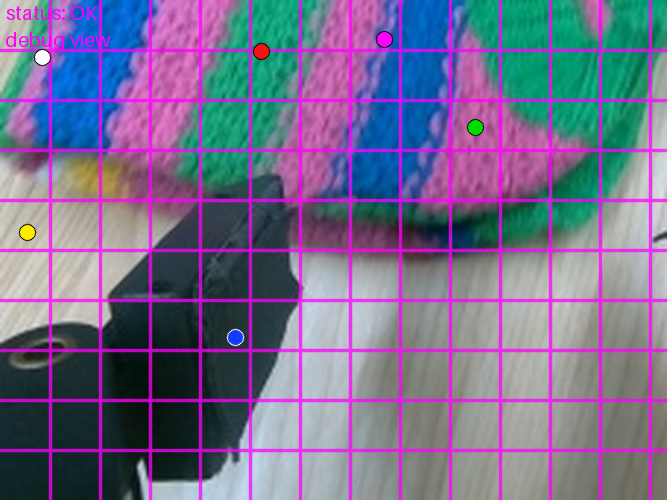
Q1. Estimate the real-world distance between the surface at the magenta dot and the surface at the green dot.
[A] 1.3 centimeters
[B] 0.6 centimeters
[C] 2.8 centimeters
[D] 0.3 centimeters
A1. [C]

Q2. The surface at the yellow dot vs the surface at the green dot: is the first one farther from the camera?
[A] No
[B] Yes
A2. [B]

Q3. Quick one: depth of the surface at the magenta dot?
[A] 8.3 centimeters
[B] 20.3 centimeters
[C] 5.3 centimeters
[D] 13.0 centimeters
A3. [D]

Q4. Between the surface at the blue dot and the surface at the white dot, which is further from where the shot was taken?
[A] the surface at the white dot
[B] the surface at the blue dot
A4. [A]

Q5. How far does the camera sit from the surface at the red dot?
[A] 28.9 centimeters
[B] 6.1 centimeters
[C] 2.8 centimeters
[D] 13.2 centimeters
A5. [D]

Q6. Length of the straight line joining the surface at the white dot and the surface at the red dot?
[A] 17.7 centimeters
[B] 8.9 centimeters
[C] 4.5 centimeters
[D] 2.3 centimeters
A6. [C]

